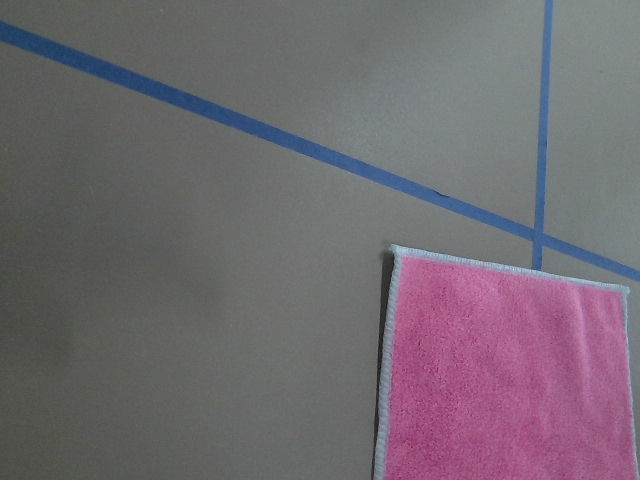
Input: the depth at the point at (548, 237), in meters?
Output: ~0.37 meters
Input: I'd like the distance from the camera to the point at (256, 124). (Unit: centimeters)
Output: ~28 centimeters
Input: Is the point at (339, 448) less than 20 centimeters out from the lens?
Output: nope
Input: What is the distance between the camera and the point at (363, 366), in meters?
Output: ~0.28 meters
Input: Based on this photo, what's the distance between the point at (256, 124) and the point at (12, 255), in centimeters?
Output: ~14 centimeters
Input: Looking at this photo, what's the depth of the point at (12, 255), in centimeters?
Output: ~22 centimeters
